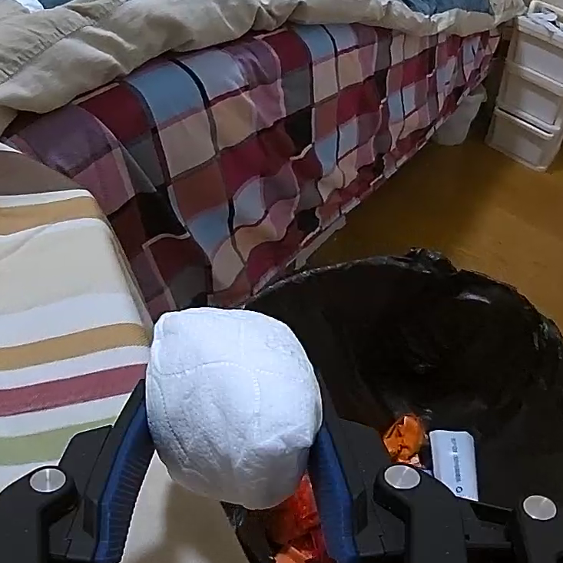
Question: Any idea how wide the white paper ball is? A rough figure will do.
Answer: 4 cm

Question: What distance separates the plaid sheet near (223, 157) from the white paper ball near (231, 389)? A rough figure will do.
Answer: 44 cm

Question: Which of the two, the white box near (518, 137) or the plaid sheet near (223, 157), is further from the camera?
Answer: The white box

